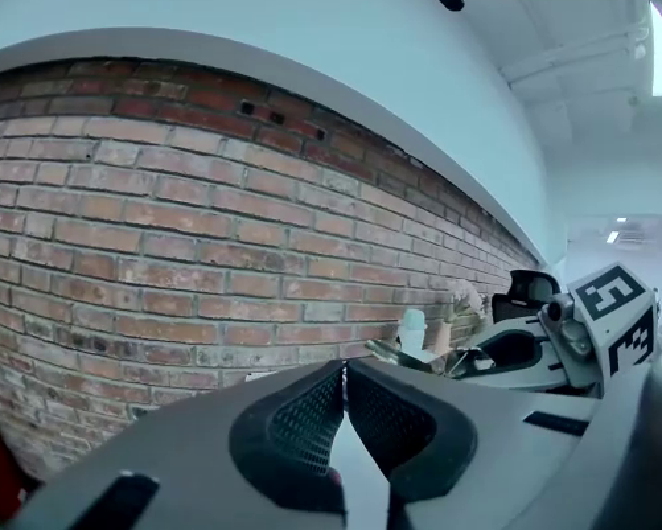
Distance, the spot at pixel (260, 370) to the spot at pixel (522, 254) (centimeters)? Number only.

210.4

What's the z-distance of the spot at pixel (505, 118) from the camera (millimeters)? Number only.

686

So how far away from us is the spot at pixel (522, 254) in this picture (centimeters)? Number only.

134.5

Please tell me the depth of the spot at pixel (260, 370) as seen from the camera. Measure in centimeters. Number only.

44.2

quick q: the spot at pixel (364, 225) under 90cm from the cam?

Yes

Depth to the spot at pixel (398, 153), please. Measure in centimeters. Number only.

59.1

